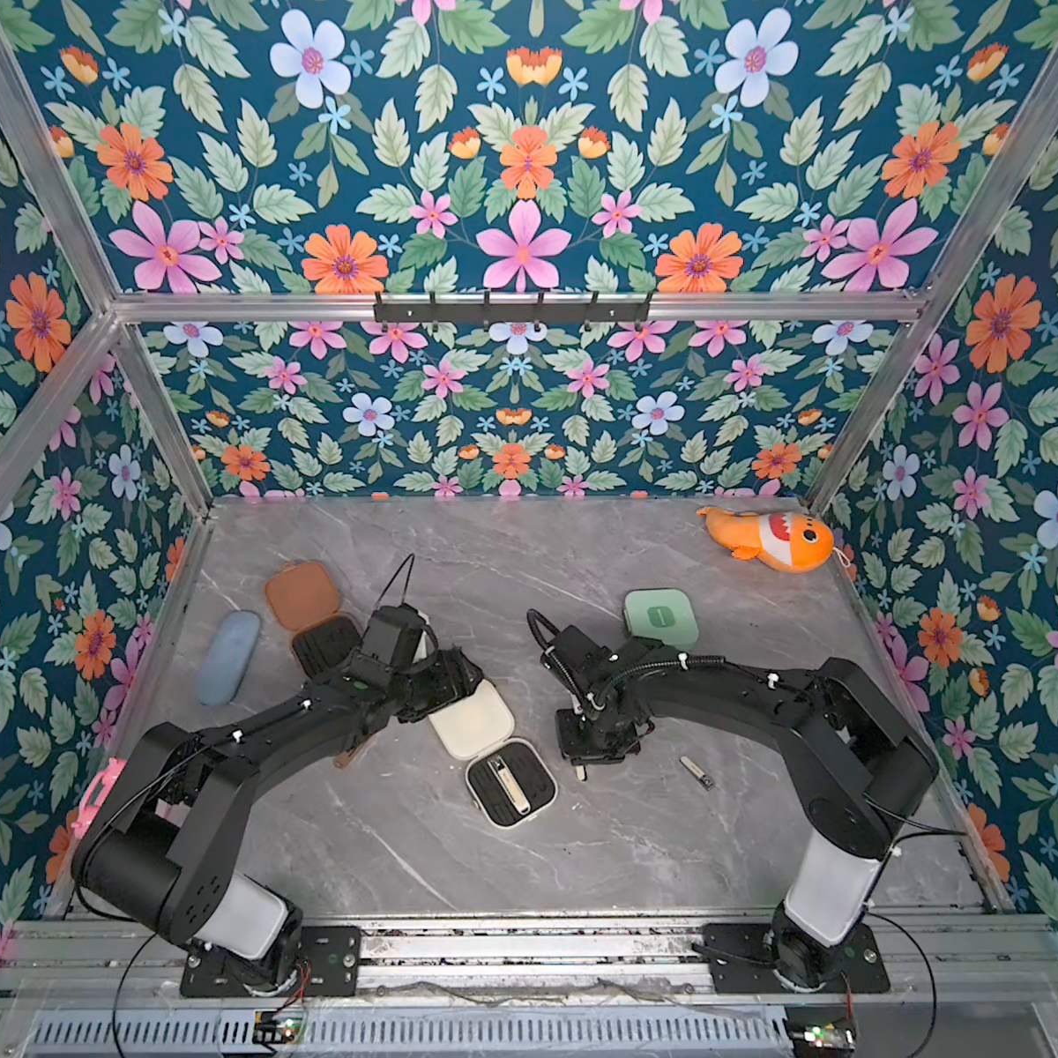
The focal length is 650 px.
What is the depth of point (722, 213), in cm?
85.4
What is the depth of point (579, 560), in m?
1.145
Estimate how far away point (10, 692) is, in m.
0.785
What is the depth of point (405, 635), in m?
0.730
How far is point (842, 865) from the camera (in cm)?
54.7
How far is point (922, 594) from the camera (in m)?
0.995
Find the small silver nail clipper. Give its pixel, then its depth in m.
(701, 777), 0.887 m
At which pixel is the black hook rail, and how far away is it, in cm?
(593, 311), 93.6 cm
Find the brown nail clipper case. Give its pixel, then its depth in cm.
(303, 593), 107.1 cm
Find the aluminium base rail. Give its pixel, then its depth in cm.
(630, 965), 76.1 cm
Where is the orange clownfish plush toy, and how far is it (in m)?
(784, 540), 1.060 m
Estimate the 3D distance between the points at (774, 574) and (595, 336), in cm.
50.4
